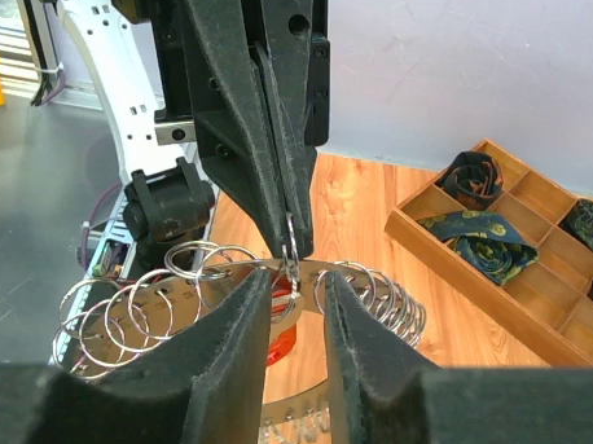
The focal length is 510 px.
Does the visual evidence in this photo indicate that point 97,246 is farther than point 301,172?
Yes

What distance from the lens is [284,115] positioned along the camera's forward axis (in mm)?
174

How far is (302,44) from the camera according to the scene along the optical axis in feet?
0.587

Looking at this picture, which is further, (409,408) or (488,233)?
(488,233)

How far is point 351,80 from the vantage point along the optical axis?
782mm

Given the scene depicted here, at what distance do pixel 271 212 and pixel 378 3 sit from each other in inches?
23.92

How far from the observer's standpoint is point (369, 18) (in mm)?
703

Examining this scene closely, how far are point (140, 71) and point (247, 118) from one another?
0.392 meters

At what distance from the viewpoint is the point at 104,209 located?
2.212ft

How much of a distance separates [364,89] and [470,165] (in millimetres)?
204

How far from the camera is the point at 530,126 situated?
0.813m

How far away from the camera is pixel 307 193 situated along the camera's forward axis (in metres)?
0.171

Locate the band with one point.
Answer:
[280,330]

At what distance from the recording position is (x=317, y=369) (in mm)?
570

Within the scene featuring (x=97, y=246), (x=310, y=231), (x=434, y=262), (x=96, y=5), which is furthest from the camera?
(x=434, y=262)

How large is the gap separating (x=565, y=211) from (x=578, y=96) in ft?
0.601

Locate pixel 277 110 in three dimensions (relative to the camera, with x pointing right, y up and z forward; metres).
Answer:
(-0.006, 0.038, 0.173)

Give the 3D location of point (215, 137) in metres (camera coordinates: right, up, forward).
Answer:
(-0.034, 0.036, 0.217)
